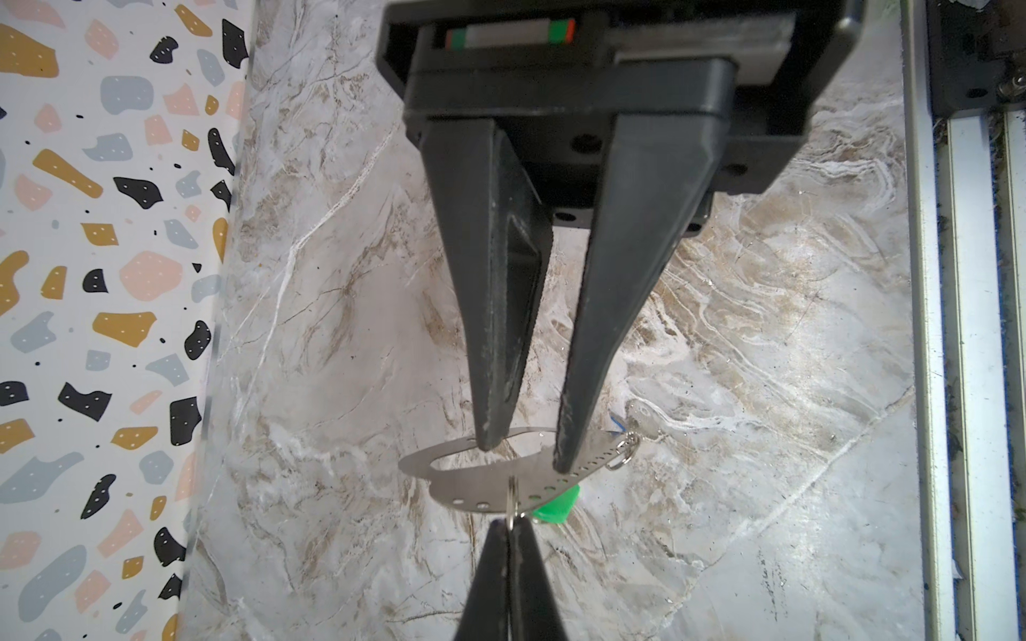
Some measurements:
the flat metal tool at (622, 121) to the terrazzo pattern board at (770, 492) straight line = 0.307 metres
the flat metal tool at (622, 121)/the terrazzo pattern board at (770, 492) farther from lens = The terrazzo pattern board
